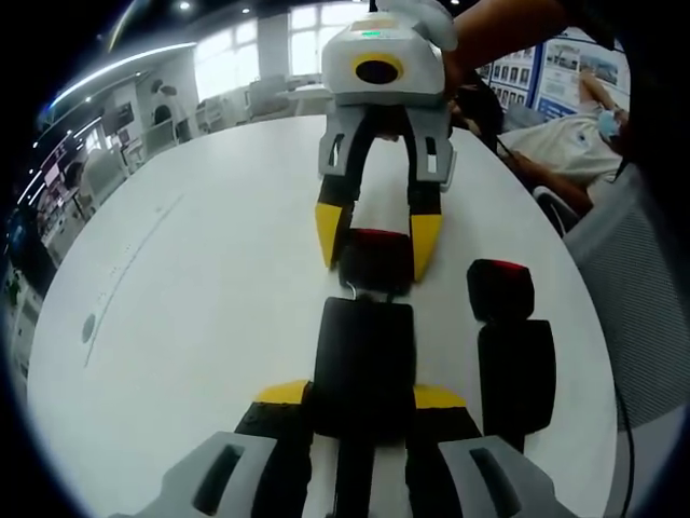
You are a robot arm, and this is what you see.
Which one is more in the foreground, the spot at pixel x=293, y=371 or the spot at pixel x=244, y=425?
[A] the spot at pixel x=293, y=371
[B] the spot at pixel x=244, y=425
[B]
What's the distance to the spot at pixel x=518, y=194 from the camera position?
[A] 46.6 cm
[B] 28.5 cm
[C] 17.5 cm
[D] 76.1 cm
[B]
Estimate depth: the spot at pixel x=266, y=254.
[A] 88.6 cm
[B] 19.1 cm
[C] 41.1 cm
[B]
